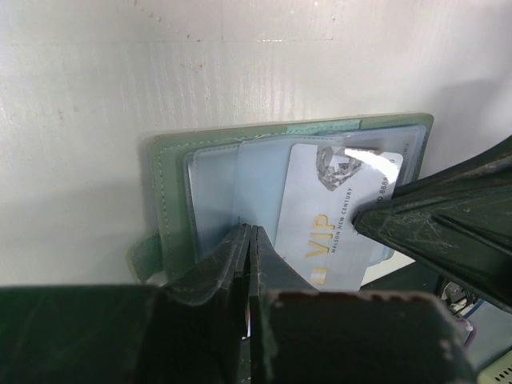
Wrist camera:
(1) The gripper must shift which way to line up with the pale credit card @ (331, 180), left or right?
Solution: right
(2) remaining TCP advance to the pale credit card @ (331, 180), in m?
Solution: 0.021
